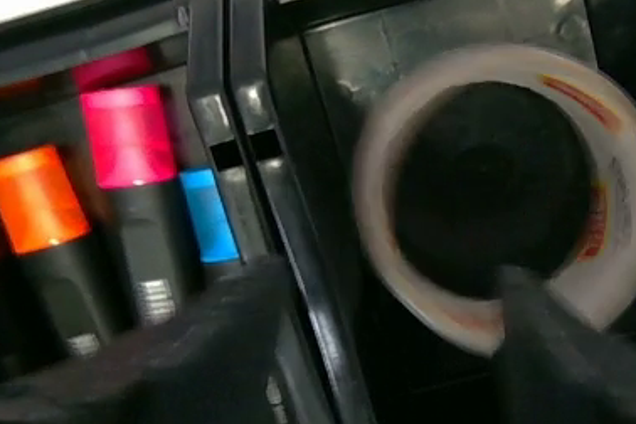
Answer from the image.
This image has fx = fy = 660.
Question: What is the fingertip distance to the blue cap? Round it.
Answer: 10 cm.

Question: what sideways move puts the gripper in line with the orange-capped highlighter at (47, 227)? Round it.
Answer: Left 12 cm.

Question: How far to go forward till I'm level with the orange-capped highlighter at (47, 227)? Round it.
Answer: 5 cm.

